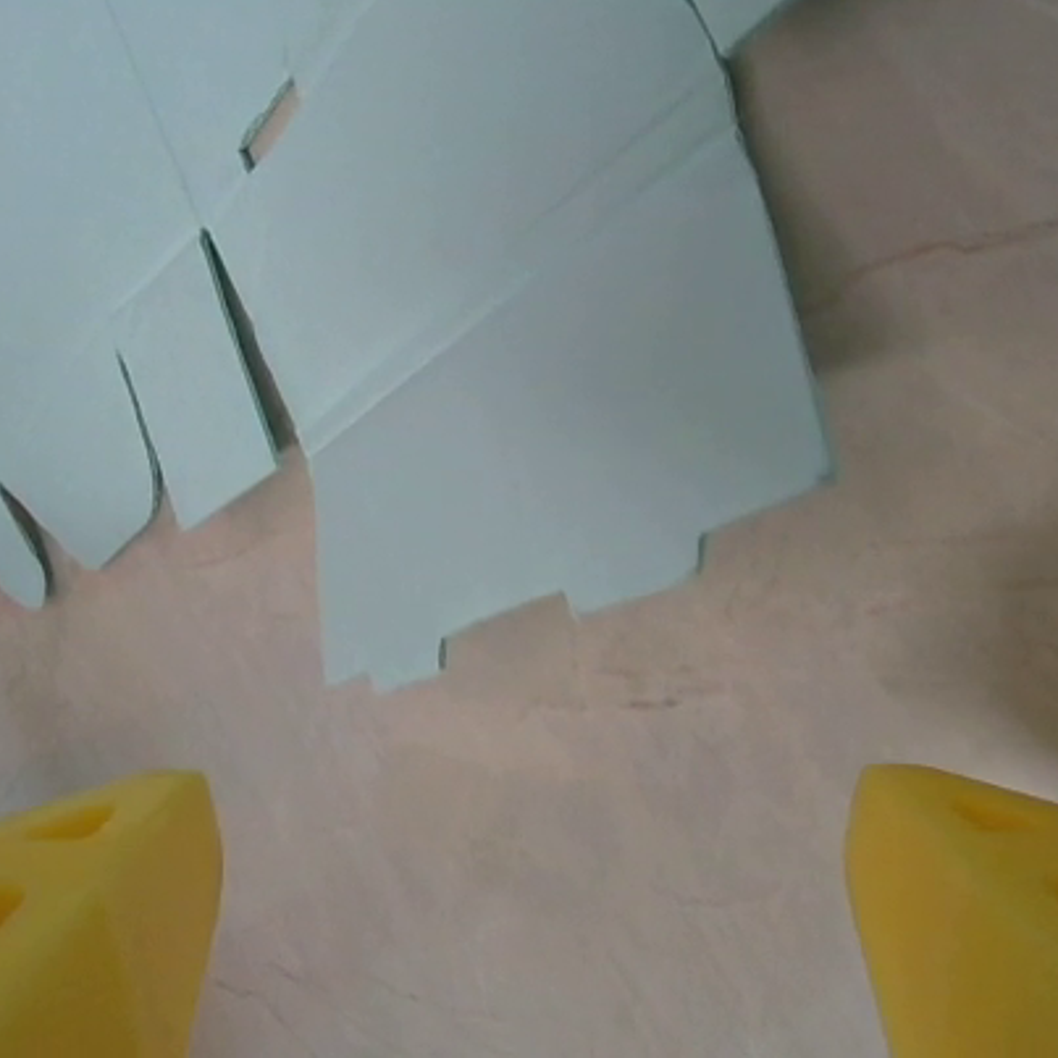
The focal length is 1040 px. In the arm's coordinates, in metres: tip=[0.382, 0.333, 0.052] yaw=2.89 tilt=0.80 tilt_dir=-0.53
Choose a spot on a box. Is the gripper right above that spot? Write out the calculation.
Box: at (526, 431)
Spot straight below the gripper: (760, 674)
Gap right in the picture ≈ -0.028 m
Gap up in the picture ≈ 0.025 m
Picture right, in the arm's axes = (cos(yaw), sin(yaw)) = (cos(2.89), sin(2.89)) = (-0.969, 0.249)
Picture up, in the arm's axes = (-sin(yaw), cos(yaw)) = (-0.249, -0.969)
Move = gap right × picture right + gap up × picture up = -0.028 × (-0.969, 0.249) + 0.025 × (-0.249, -0.969) = (0.021, -0.031) m
Target = tip + move = (0.382, 0.333) + (0.021, -0.031) = (0.403, 0.302) m
Length of the move = √(0.021² + (-0.031)²) = 0.037 m
Lined up (within 0.02 m)? 0.037 ≥ 0.02, so no
